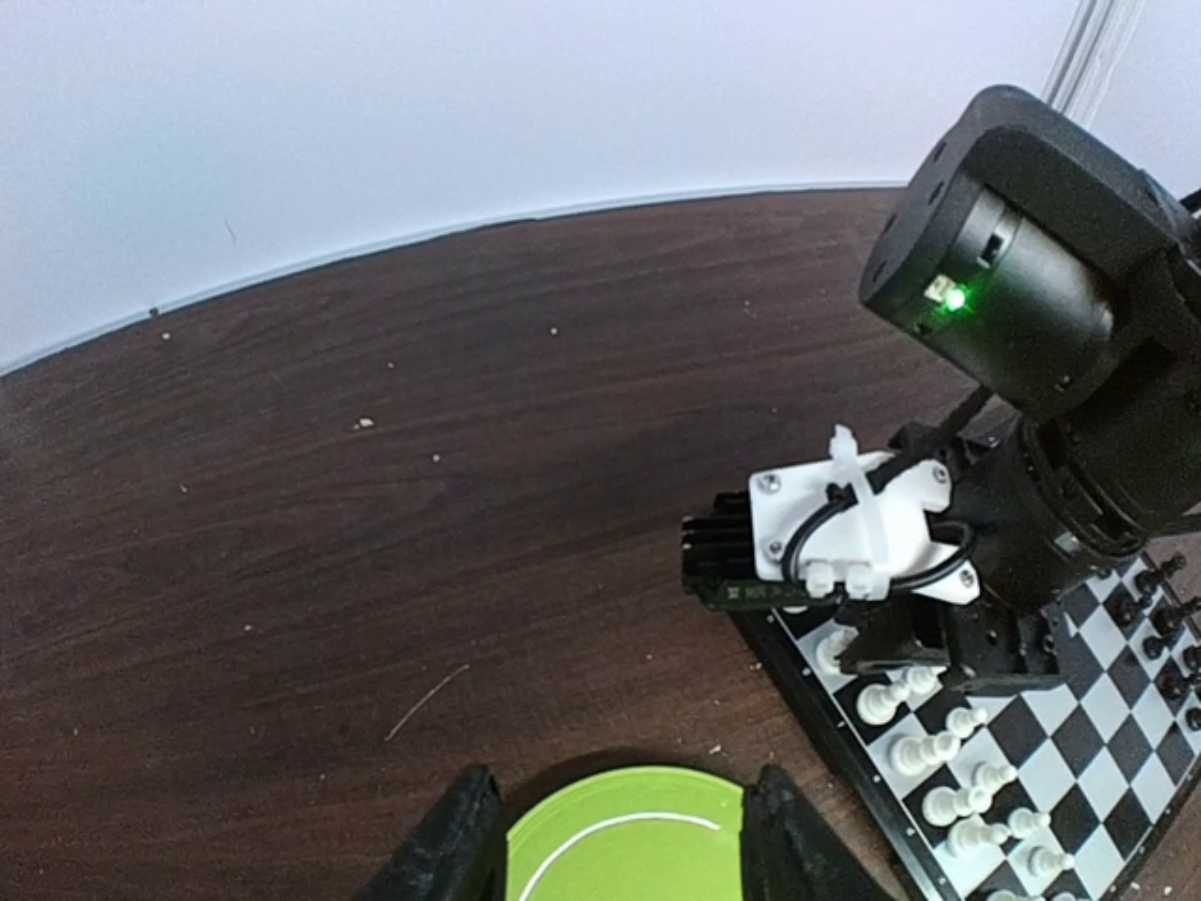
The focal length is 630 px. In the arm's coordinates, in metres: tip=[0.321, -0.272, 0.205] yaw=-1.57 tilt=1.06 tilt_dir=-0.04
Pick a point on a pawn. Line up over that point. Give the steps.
Pawn: pixel (969, 836)
Where the gripper would land: (589, 840)
Gap right in the picture ≈ 0.179 m
Gap up in the picture ≈ -0.014 m
Picture right, in the arm's axes = (cos(yaw), sin(yaw)) = (cos(-1.57), sin(-1.57)) = (0.001, -1.000)
Picture up, in the arm's axes = (-sin(yaw), cos(yaw)) = (1.000, 0.001)
Move = gap right · picture right + gap up · picture up = 0.179 · (0.001, -1.000) + (-0.014) · (1.000, 0.001) = (-0.014, -0.179) m
Target = tip + move = (0.321, -0.272) + (-0.014, -0.179) = (0.307, -0.451) m
Length of the move = √((-0.014)² + (-0.179)²) = 0.180 m
Lined up to begin with (within 0.02 m)? 0.180 ≥ 0.02, so no
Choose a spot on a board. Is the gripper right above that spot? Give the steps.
Board: pixel (1102, 751)
Where the gripper would land: (589, 840)
Gap right in the picture ≈ 0.282 m
Gap up in the picture ≈ 0.014 m
Picture right, in the arm's axes = (cos(yaw), sin(yaw)) = (cos(-1.57), sin(-1.57)) = (0.001, -1.000)
Picture up, in the arm's axes = (-sin(yaw), cos(yaw)) = (1.000, 0.001)
Move = gap right · picture right + gap up · picture up = 0.282 · (0.001, -1.000) + 0.014 · (1.000, 0.001) = (0.014, -0.282) m
Target = tip + move = (0.321, -0.272) + (0.014, -0.282) = (0.335, -0.554) m
Length of the move = √(0.014² + (-0.282)²) = 0.282 m
Lined up (within 0.02 m)? 0.282 ≥ 0.02, so no
